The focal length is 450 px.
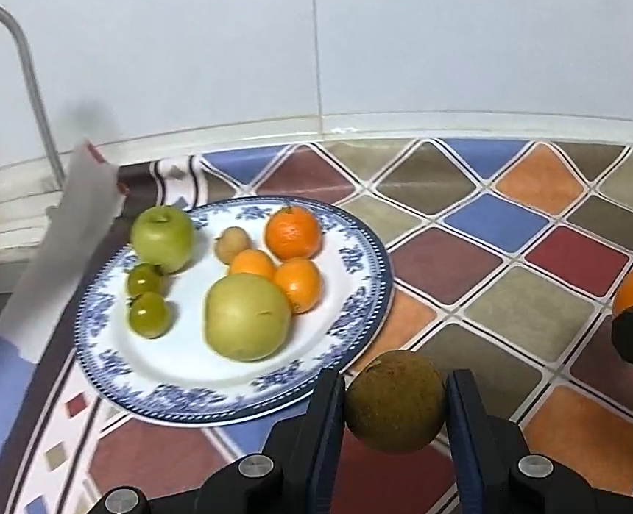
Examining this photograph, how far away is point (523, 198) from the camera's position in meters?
0.373

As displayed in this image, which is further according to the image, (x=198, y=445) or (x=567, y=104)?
(x=567, y=104)

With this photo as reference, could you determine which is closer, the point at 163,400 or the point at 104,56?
the point at 163,400

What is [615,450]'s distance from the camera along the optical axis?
17.6cm

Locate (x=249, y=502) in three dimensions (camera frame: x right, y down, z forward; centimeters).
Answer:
(-1.3, 4.2, 6.9)

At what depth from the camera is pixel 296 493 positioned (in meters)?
0.074

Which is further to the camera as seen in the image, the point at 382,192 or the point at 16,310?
the point at 382,192

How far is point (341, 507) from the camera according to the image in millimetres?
182

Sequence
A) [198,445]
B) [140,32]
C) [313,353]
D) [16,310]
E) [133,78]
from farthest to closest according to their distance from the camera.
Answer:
1. [133,78]
2. [140,32]
3. [16,310]
4. [313,353]
5. [198,445]

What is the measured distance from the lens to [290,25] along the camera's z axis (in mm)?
351

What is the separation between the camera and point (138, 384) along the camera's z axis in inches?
9.37

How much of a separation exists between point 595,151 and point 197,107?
0.382 metres

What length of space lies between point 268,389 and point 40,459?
0.488ft

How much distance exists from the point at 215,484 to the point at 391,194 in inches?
13.55

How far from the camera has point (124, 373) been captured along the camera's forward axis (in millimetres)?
245

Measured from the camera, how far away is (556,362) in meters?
0.228

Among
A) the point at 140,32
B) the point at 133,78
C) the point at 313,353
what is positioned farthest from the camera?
the point at 133,78

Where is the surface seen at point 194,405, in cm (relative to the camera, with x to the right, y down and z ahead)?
(-6.6, 7.6, 22.2)

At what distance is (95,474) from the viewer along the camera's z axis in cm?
20.2

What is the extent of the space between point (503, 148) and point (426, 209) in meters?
0.097

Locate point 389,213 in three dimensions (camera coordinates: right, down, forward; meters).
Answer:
(0.060, -0.036, 0.370)

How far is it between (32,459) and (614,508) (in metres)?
0.279

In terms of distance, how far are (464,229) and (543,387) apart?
0.513ft
